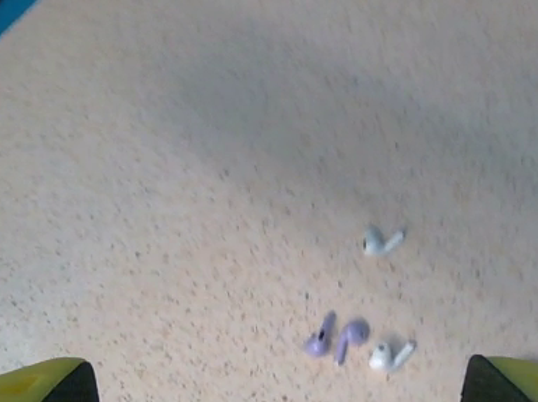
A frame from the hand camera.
**Question:** Does 40 cm of forward motion overshoot the white earbud seen at column 383, row 360, in terms of where the gripper's fingertips end up?
1: Yes 2: No
**Answer:** 1: Yes

**Question:** Does the distance from the fingertips to the lavender earbud seen at column 317, row 344, in a straight line, come to more than 40 cm?
1: No 2: Yes
**Answer:** 1: No

**Question:** Is the end effector offset to the right relative to the white earbud seen at column 383, row 360?
1: No 2: Yes
**Answer:** 1: No

